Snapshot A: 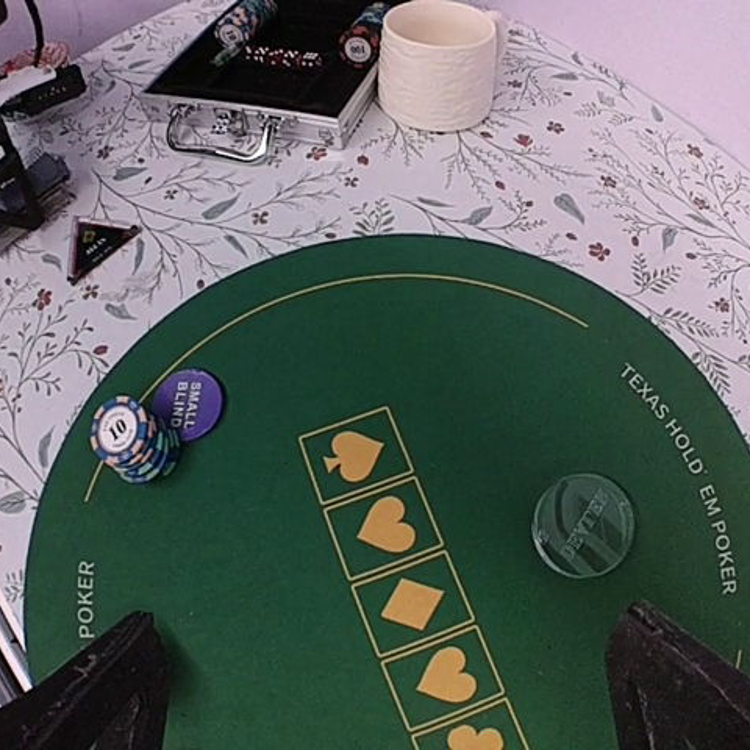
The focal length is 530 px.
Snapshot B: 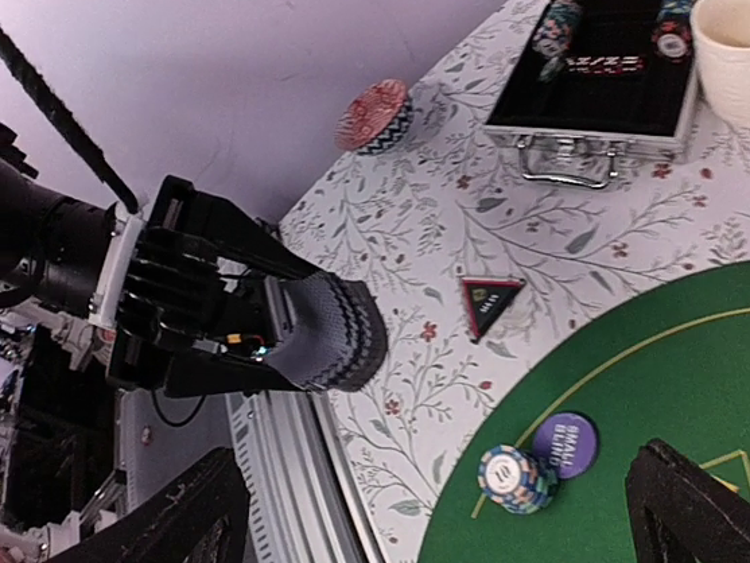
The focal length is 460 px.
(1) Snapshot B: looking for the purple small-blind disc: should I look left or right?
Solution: right
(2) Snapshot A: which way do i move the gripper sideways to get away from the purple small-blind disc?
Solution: right
